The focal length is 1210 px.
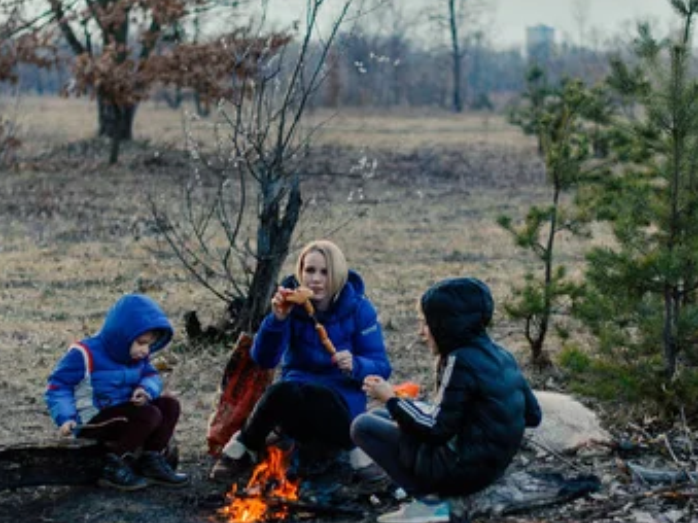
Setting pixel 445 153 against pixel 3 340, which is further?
pixel 445 153

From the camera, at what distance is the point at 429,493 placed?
5.14 m

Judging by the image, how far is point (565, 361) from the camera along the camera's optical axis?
6.56m

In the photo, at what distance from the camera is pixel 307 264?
590 cm

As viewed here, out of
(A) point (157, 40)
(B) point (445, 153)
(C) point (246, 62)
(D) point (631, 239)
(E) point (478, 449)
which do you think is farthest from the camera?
(B) point (445, 153)

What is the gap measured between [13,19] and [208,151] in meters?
6.33

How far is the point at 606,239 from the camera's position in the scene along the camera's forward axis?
15.2m

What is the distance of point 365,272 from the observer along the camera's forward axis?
1255 cm

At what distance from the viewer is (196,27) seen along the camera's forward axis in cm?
2270

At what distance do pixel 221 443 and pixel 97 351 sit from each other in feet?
2.96

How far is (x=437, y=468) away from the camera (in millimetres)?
5040

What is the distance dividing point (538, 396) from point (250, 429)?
1644mm

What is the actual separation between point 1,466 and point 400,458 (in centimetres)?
186

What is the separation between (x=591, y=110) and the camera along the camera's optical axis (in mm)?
9688

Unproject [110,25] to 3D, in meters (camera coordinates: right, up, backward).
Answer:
(-4.41, 4.35, -22.29)

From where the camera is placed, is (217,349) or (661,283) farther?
(217,349)

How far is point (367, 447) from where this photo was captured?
531 centimetres

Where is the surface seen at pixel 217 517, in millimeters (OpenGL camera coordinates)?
(-595, -1157, -5437)

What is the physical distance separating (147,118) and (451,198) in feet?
74.5

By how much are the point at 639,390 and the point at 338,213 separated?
11.5 meters

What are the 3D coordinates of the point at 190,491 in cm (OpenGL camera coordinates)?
(-78, -113, -591)

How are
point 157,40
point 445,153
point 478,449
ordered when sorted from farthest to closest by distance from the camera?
point 445,153 → point 157,40 → point 478,449

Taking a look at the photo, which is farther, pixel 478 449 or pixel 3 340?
pixel 3 340
